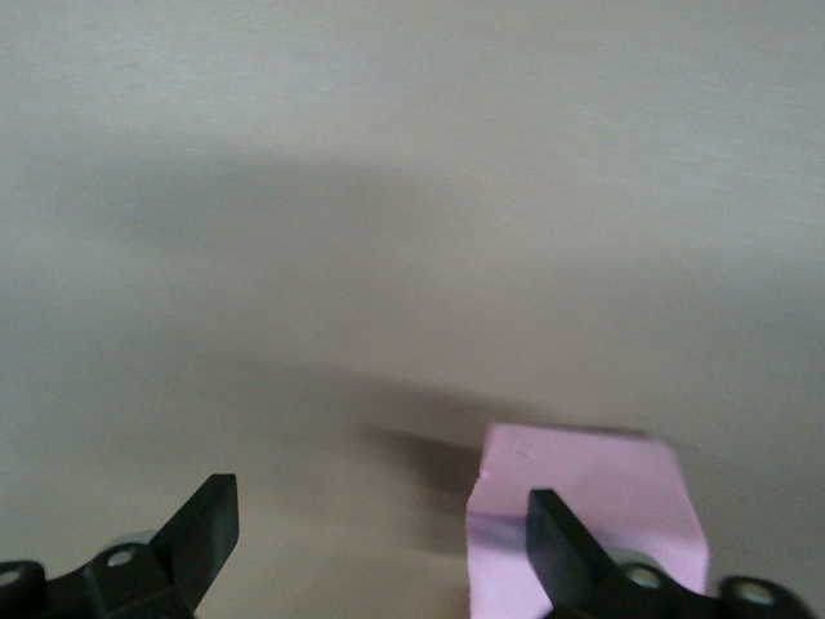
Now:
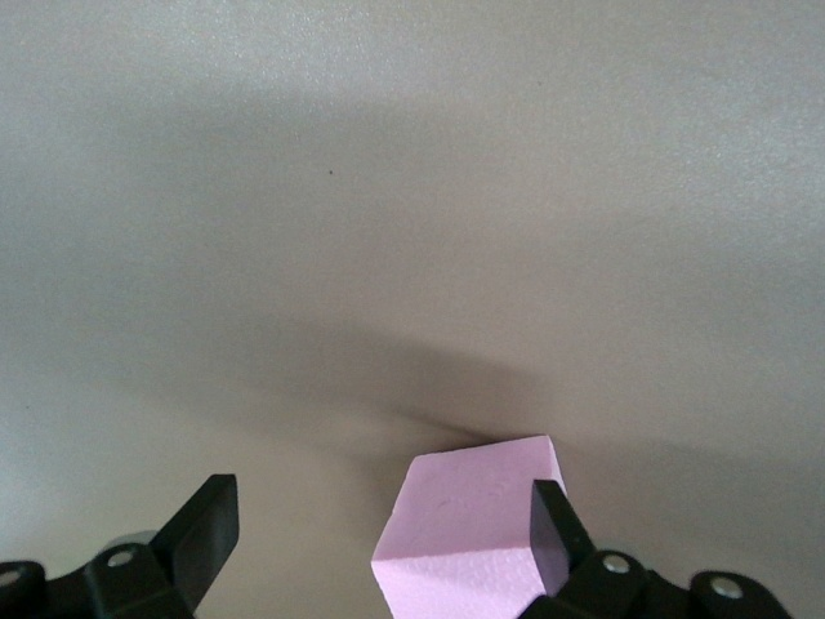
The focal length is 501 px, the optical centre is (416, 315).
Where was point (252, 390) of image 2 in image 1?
[84, 317]
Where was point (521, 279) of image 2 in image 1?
[335, 165]
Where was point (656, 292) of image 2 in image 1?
[467, 166]
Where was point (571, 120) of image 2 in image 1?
out of view
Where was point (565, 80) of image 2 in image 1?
out of view
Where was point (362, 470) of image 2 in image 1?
[206, 397]
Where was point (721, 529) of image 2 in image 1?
[567, 424]
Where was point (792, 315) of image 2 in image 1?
[598, 179]
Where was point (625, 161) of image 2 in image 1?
[419, 29]
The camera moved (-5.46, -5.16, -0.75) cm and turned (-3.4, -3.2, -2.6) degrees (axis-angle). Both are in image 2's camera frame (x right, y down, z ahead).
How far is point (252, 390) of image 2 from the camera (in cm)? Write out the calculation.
Match in image 1: (84, 317)
Lens distortion: small
Without the rotation = (84, 317) rotated by (3.4, 3.2, 2.6) degrees = (123, 274)
Parallax in x = 123 - 252 = -129 px
Pixels from centre = 123 - 416 = -293 px
Depth = (focal length * move right - pixels from centre * move ahead) / parallax = (501 * (-5.46) - (-293) * (-0.75)) / (-129) = (-2735.46 - 219.75) / (-129) = -2955.21 / (-129) = 22.9 cm
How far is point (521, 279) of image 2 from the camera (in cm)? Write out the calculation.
Match in image 1: (335, 165)
Lens distortion: small
Without the rotation = (335, 165) rotated by (3.4, 3.2, 2.6) degrees = (370, 130)
Parallax in x = 370 - 521 = -151 px
Pixels from centre = 370 - 416 = -46 px
Depth = (focal length * move right - pixels from centre * move ahead) / parallax = (501 * (-5.46) - (-46) * (-0.75)) / (-151) = (-2735.46 - 34.5) / (-151) = -2769.96 / (-151) = 18.3 cm
